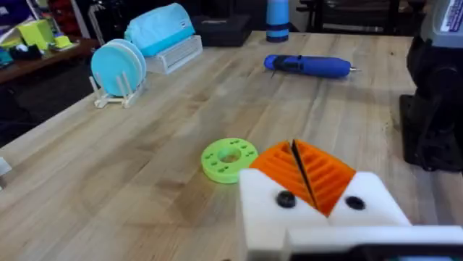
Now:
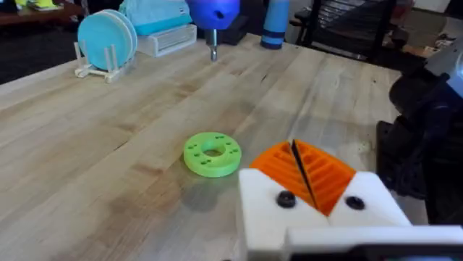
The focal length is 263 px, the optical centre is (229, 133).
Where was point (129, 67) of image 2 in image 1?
[142, 89]
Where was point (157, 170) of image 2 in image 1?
[179, 183]
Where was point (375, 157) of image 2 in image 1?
[401, 135]
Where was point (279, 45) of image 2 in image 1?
[286, 36]
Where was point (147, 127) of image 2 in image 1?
[166, 144]
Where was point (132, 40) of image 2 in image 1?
[141, 63]
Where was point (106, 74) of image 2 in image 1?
[122, 100]
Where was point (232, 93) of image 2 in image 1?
[243, 95]
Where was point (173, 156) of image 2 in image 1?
[193, 168]
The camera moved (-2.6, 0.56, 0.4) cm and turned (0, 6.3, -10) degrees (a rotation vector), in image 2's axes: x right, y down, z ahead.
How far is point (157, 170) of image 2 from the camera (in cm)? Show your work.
Same point in image 1: (179, 183)
Lens distortion: small
With the camera's turn undone = (179, 183) rotated by (0, -6.3, 10) degrees = (140, 172)
Shift in x = 140 − 157 = -17 px
Pixels from centre = 140 − 229 = -89 px
Depth = (focal length × move right − pixels from centre × move ahead) ÷ shift = (263 × (-2.6) − (-89) × 0.4) ÷ (-17) = (-683.8 − (-35.6)) ÷ (-17) = -648.2 ÷ (-17) = 38.1 cm
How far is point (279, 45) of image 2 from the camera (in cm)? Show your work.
Same point in image 1: (286, 36)
Lens distortion: small
With the camera's turn undone = (286, 36) rotated by (0, -6.3, 10) degrees = (272, 47)
Shift in x = 272 − 279 = -7 px, too small to triangulate
Depth ≈ 87.2 cm
